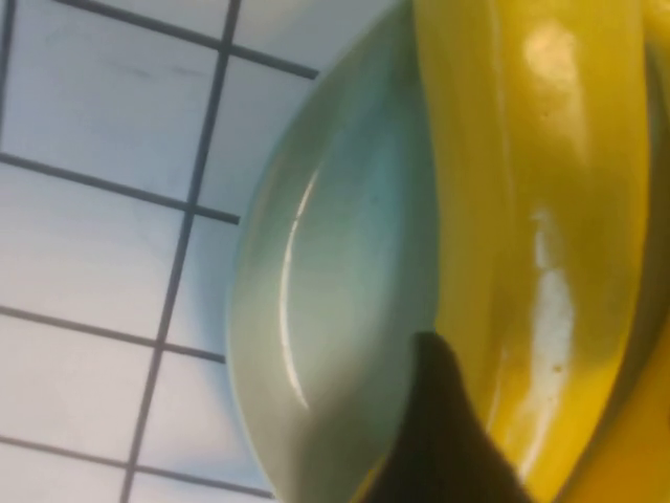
From the lens, the plate near [335, 304] is about 180 millimeters away.
The camera is separated from the spot at pixel [105, 454] by 197 millimeters.
The depth of the spot at pixel [217, 458] is 199 millimeters.
